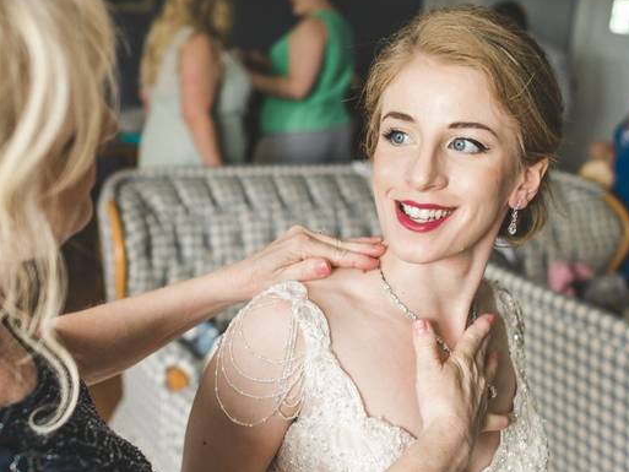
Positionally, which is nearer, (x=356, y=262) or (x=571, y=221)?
(x=356, y=262)

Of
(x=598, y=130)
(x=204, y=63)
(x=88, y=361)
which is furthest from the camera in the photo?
(x=598, y=130)

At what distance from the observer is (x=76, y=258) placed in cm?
572

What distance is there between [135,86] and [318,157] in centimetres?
266

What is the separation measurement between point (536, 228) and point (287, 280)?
43cm

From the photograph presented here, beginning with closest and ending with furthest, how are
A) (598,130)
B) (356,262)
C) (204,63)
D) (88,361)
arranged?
(88,361), (356,262), (204,63), (598,130)

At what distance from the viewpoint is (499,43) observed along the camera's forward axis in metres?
1.32

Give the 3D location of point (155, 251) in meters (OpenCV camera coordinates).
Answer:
(-0.53, 0.05, 3.12)

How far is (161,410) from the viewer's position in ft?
8.65

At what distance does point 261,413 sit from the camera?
1.26 metres

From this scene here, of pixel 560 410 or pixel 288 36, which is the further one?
pixel 288 36

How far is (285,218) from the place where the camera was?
339 cm

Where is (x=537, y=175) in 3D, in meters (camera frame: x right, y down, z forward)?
(0.33, -0.09, 1.46)

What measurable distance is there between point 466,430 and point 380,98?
1.85ft

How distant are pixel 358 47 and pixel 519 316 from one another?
6.08 m

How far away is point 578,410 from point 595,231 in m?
1.63

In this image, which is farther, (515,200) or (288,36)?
(288,36)

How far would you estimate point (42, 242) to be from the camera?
0.73 meters

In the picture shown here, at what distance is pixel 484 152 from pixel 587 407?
1.27m

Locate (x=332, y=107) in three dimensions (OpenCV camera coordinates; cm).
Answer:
(8, -59, 445)

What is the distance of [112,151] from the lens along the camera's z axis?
18.3 feet

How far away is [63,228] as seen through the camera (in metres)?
0.77

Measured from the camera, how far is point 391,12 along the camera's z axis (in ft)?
26.3
